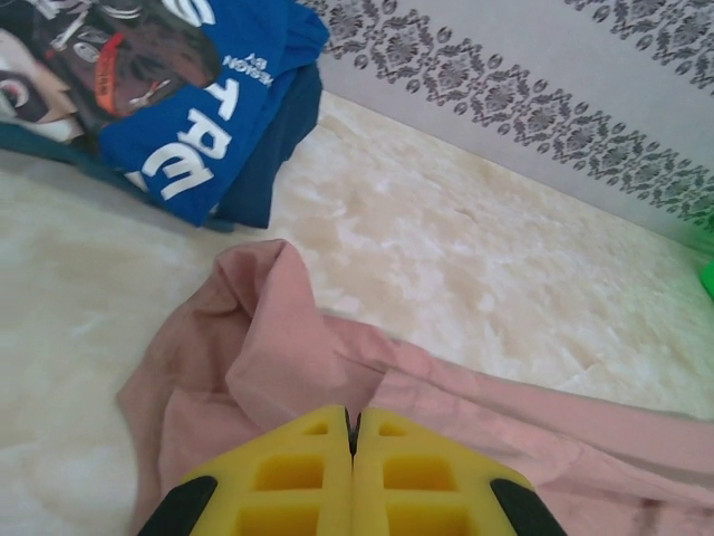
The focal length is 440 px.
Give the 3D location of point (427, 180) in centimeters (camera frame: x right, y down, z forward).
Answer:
(7.8, -9.1, 43.6)

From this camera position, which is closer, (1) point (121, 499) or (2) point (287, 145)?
(1) point (121, 499)

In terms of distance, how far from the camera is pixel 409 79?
44.2 centimetres

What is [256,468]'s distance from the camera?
68mm

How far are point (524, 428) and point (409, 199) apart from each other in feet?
0.702

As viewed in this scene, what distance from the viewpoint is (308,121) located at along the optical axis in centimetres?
34.7

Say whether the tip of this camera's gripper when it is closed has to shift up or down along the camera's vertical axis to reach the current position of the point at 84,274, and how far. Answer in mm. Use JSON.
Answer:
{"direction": "up", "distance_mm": 33}

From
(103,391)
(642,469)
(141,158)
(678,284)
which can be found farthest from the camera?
(678,284)

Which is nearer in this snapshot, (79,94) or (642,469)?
(79,94)

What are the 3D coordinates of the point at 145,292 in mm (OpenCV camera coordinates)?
(-113, 11, 242)

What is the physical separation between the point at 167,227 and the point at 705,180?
641 mm

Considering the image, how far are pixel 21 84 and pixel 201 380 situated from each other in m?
0.162

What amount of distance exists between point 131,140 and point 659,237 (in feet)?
2.258

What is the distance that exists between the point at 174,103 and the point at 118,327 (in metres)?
0.126

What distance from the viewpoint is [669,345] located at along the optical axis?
46.3 cm

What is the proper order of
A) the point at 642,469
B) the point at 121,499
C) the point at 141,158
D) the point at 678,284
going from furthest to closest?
the point at 678,284 → the point at 642,469 → the point at 141,158 → the point at 121,499

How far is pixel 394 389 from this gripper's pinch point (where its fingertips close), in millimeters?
179

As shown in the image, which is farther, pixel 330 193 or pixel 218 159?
pixel 330 193

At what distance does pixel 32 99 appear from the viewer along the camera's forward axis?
203 millimetres

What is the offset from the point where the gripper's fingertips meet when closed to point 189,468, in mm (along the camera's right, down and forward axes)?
(-72, 53, 100)

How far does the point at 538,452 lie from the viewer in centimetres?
27.8

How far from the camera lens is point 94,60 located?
223 mm

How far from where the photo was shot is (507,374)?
0.330 meters

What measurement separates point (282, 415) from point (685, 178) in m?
0.601

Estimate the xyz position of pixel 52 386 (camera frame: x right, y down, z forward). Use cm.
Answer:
(-13.5, 5.2, 19.7)

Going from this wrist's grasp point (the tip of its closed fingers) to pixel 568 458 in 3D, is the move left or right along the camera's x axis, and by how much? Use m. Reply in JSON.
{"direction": "right", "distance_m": 0.143}

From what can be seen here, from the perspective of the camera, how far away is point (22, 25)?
207 millimetres
